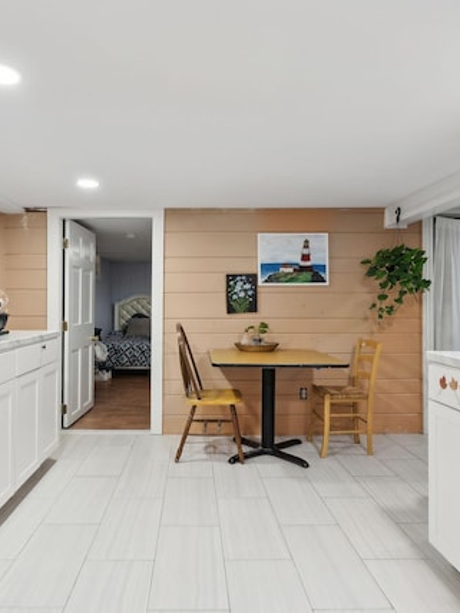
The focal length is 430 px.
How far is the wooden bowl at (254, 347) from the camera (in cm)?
366.4
